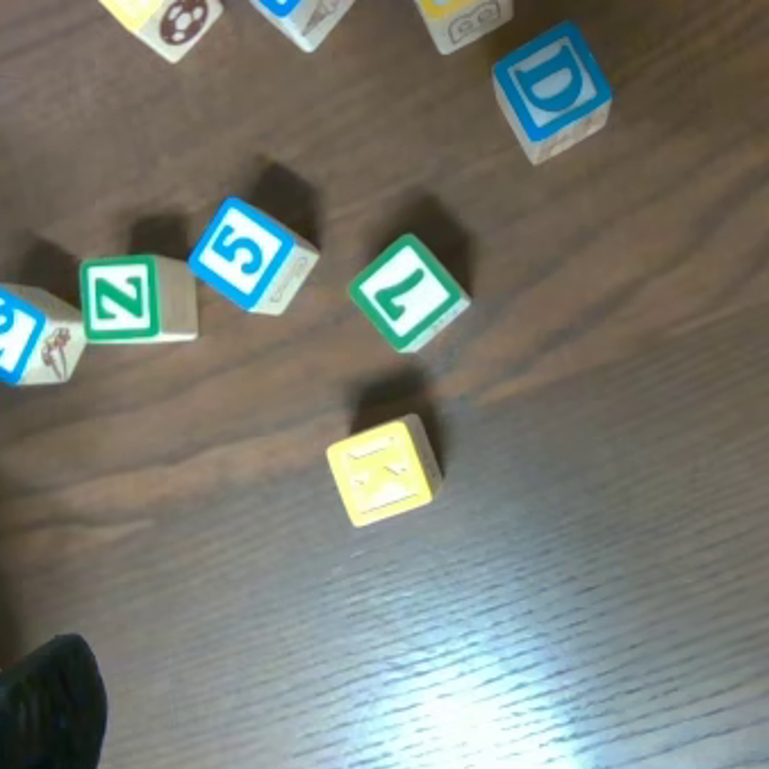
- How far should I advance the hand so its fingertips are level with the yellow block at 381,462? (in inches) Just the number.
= 6.1
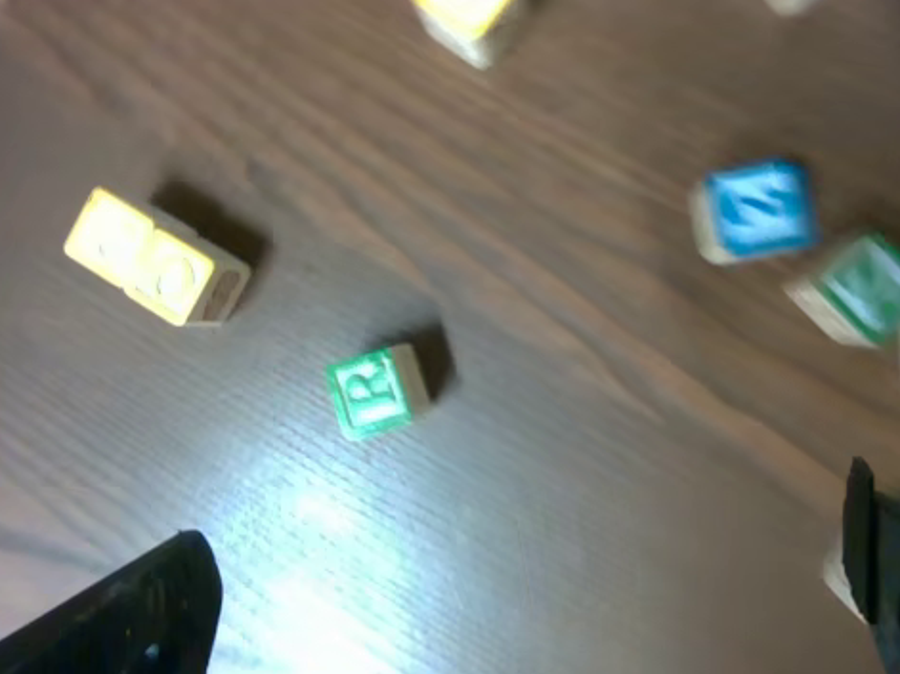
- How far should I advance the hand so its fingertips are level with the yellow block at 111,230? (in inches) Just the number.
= 6.7
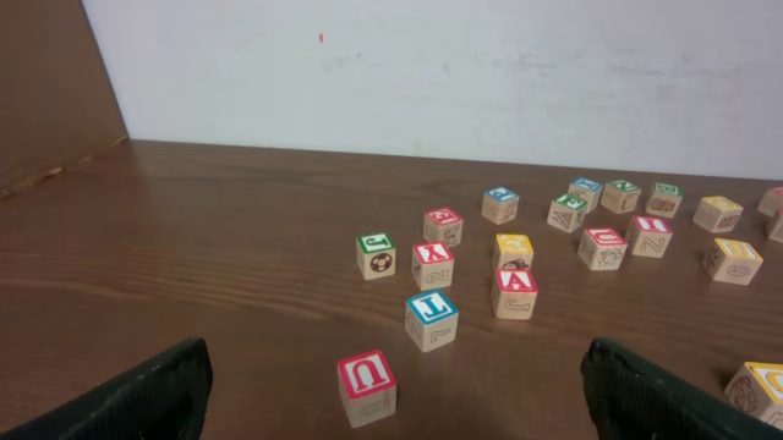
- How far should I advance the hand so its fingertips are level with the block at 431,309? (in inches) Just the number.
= 6.6
